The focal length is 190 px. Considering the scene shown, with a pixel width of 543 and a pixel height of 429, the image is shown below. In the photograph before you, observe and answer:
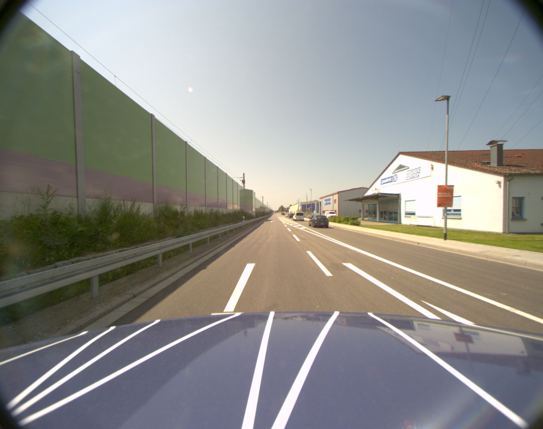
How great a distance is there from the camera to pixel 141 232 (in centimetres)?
675

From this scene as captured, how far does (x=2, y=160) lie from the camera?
4.43 metres

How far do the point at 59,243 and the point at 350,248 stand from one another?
1016cm

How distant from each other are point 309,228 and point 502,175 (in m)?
14.4

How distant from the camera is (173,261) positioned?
22.6 ft

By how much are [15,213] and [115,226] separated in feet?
6.78

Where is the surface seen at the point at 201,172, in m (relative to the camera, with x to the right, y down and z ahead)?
(-6.08, -3.79, 16.31)

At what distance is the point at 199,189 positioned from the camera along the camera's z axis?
1589 cm

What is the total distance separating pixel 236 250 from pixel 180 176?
7.26m

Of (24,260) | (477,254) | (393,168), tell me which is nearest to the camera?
(24,260)

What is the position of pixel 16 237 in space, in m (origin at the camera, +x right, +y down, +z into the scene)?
(-5.93, 0.48, 4.42)

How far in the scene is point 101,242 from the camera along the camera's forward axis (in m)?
5.74

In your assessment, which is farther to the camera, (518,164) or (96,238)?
(518,164)

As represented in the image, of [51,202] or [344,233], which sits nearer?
[51,202]

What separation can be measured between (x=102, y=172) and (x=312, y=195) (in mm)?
44792

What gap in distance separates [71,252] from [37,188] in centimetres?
194

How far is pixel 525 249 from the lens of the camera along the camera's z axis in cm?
810

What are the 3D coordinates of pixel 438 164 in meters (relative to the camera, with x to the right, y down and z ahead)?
(15.44, -4.80, 17.73)

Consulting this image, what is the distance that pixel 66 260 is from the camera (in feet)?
15.4

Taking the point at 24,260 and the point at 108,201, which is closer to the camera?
the point at 24,260

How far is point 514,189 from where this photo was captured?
41.7 ft

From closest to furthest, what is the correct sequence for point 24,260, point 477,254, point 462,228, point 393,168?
point 24,260 → point 477,254 → point 462,228 → point 393,168

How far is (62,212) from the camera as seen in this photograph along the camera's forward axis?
5674mm
